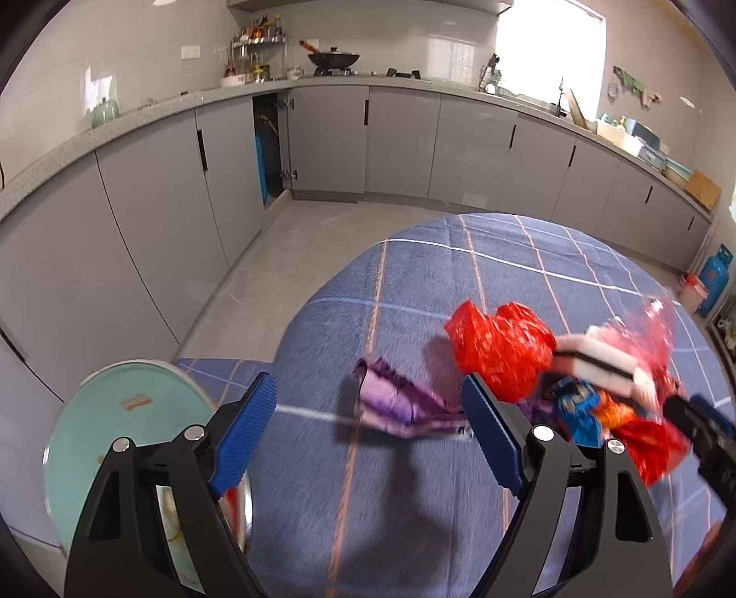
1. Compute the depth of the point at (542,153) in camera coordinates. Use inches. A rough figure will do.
approx. 49 inches
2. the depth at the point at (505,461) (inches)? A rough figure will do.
approx. 3 inches
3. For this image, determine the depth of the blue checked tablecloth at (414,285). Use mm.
approx. 232 millimeters
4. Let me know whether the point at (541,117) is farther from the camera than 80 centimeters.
yes
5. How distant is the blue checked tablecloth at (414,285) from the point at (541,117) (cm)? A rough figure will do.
approx. 162 centimeters
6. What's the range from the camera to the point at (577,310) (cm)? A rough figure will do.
approx. 23 centimeters
